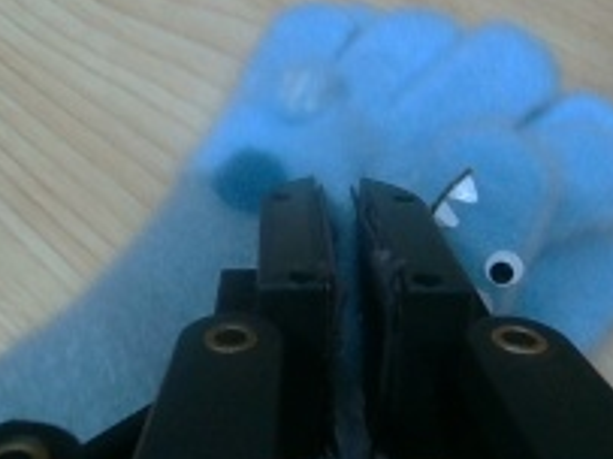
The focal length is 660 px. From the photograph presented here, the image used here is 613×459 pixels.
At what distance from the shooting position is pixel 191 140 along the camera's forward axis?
147mm

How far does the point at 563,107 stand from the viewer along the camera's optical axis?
0.127m

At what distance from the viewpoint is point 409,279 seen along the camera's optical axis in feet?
0.248

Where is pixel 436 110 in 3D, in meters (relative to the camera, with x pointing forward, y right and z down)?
(0.128, 0.025, -0.023)

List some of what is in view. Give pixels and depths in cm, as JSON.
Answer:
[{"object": "light blue fleece glove", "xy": [418, 86], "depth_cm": 13.5}]

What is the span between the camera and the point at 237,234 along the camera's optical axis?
123mm

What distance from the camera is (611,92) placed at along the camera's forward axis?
14.5 centimetres

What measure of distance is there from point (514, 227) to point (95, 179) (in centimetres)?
8.9

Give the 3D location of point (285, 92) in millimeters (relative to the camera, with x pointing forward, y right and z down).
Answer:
(145, -5, -31)

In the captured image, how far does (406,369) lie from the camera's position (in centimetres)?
7.5

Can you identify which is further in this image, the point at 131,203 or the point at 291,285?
the point at 131,203

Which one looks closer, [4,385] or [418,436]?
[418,436]

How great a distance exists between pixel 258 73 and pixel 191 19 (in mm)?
26

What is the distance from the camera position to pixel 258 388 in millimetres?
63

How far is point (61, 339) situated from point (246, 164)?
50 millimetres

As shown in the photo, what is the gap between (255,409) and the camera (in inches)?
2.36

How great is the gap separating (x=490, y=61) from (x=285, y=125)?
0.044 m

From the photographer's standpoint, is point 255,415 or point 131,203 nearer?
point 255,415
